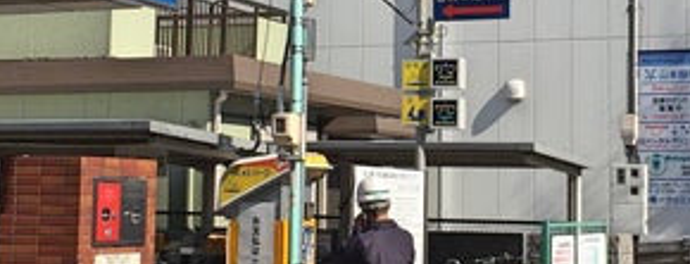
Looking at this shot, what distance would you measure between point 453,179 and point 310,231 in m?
10.3

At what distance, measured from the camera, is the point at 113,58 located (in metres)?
19.4

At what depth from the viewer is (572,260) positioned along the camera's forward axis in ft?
40.6

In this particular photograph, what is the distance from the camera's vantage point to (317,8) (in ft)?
84.5

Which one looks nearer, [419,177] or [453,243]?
[419,177]

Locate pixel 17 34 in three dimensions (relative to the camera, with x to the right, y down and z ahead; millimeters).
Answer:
(-4794, -1439, 20849)

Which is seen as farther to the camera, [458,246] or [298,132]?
[458,246]

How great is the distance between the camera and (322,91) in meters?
20.6

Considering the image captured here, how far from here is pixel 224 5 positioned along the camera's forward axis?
20.8m

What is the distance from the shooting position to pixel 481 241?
1518cm

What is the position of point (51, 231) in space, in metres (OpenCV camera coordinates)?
(-1.73, 0.59, 8.40)

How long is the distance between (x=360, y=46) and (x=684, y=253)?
8736 millimetres

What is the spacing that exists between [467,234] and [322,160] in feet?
9.04

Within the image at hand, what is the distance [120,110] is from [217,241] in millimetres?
3909

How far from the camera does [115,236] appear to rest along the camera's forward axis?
8624 millimetres

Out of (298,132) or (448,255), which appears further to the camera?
(448,255)

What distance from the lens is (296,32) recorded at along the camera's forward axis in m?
12.5

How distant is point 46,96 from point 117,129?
6969 millimetres

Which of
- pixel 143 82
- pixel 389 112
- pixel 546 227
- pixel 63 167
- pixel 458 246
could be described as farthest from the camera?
pixel 389 112

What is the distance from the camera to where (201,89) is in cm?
1861

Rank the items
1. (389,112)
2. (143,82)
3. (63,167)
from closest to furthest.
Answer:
1. (63,167)
2. (143,82)
3. (389,112)

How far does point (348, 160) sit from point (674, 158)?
7.49m

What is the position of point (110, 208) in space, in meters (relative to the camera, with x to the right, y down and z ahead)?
(-1.41, 0.46, 8.59)
